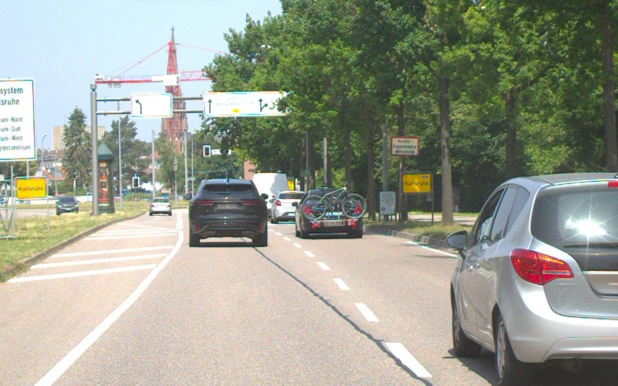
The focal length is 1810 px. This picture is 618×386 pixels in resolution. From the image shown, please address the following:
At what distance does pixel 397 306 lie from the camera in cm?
2213

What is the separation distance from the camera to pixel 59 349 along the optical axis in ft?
53.8

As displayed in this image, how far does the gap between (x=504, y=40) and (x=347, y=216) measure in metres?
9.55

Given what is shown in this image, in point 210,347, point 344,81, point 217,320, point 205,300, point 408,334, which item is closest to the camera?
point 210,347

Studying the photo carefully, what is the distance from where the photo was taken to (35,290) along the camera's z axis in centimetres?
2496

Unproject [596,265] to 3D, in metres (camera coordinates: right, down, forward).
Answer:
(1.91, 0.48, 12.03)

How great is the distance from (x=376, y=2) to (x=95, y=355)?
3636cm

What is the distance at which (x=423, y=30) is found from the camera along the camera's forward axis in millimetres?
50487

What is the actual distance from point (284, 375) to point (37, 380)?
1.94 m

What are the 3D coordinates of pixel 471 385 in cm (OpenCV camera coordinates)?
(122, 144, 1365)

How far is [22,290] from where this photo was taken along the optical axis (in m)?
24.9

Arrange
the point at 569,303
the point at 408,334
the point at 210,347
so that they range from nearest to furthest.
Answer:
the point at 569,303
the point at 210,347
the point at 408,334

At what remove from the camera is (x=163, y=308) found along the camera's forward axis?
21.6 m

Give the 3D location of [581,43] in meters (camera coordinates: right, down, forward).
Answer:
(5.29, -2.87, 35.20)

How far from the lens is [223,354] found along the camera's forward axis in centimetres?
1603

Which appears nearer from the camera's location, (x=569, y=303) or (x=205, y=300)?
(x=569, y=303)

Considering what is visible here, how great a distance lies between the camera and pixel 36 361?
15.2 metres

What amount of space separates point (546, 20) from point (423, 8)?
54.1ft

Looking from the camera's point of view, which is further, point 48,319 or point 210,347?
point 48,319

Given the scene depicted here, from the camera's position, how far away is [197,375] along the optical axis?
14.3m

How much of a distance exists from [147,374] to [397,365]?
2.14 m

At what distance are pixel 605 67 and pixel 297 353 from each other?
2057 centimetres

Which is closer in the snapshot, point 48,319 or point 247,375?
point 247,375
